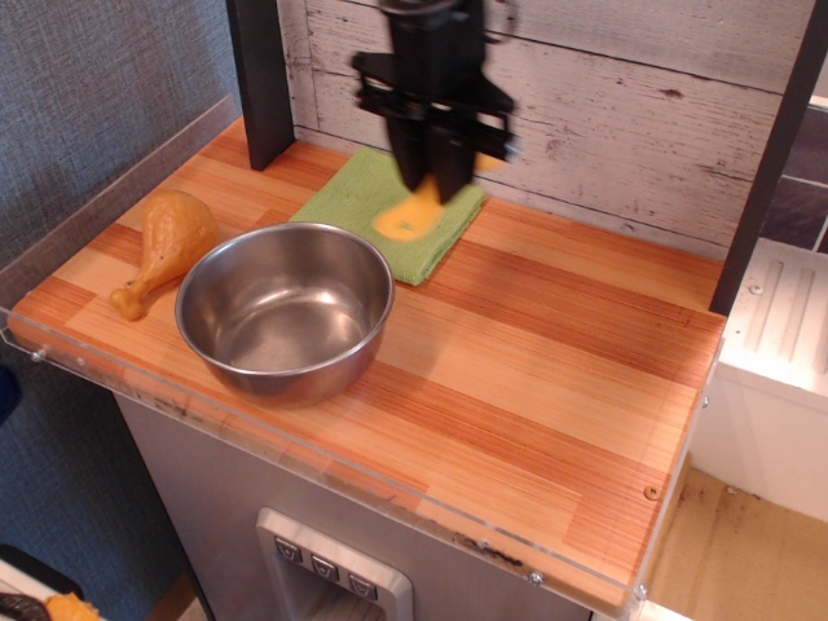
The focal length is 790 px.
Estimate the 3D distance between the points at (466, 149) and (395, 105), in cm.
4.5
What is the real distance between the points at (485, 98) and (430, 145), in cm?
6.7
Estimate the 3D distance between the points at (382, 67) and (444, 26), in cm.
5.5
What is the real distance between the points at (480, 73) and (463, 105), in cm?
2.9
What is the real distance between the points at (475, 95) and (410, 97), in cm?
3.4
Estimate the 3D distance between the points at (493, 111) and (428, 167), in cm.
8.2
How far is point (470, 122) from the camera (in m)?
0.402
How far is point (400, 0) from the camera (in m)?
0.363
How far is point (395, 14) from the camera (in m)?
0.360
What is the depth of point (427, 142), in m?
0.441
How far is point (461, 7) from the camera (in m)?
0.375
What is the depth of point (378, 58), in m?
0.422
